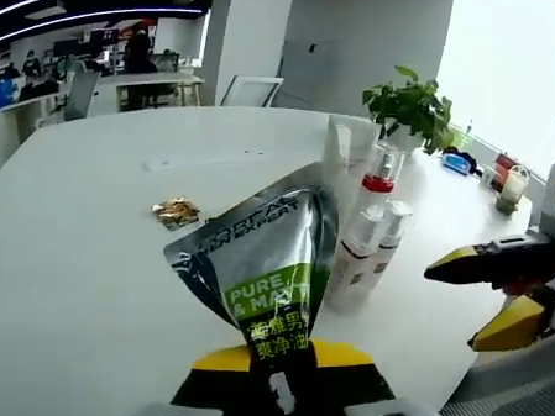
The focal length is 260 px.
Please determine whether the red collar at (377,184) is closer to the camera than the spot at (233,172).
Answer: yes
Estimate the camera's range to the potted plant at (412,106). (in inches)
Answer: 31.1 in
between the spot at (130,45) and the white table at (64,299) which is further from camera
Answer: the spot at (130,45)
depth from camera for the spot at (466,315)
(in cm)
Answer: 27.9 cm
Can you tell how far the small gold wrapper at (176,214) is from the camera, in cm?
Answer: 36.7 cm
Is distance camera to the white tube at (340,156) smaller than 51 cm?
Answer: yes
